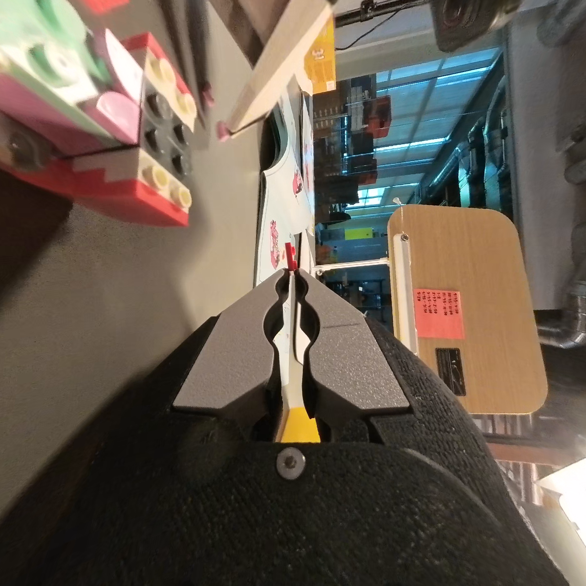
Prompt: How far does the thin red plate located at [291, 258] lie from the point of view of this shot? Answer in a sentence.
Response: It's roughly 0.137 metres from the lens.

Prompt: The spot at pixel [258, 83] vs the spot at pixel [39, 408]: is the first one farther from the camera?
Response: yes

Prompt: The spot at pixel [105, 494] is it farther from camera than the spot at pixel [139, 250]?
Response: no

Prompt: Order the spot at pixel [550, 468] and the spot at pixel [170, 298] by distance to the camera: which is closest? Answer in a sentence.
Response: The spot at pixel [170, 298] is closer.

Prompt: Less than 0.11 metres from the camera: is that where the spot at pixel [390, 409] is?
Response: yes

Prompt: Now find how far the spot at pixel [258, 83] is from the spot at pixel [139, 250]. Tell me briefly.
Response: roughly 0.097 metres

